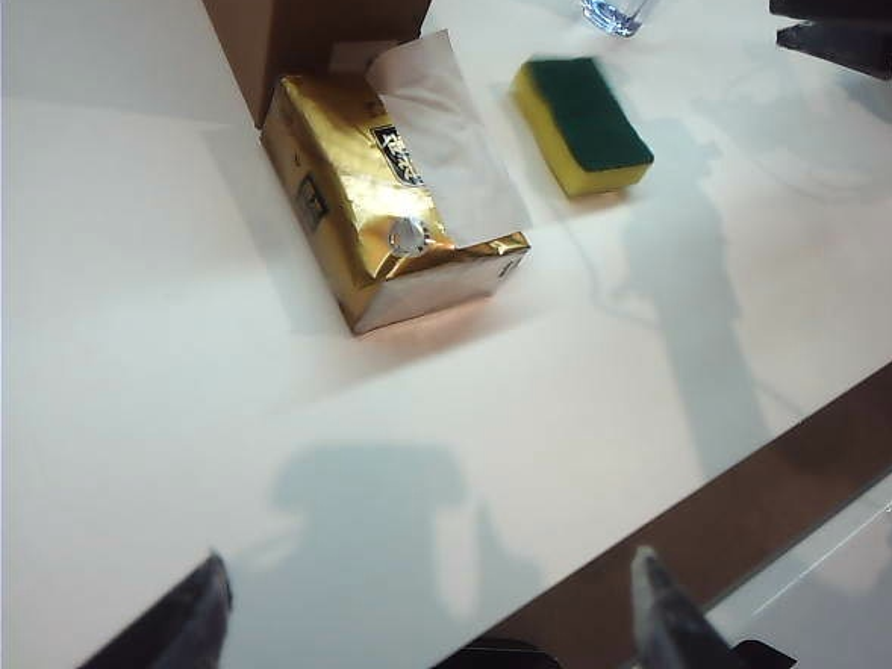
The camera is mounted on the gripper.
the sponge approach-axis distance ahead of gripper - 42 centimetres
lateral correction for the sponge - Right 7 centimetres
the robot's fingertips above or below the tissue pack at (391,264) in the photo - Below
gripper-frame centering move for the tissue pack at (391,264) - Left 5 centimetres / down 7 centimetres
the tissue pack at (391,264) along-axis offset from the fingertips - 25 centimetres
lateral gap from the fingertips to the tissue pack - Left 5 centimetres
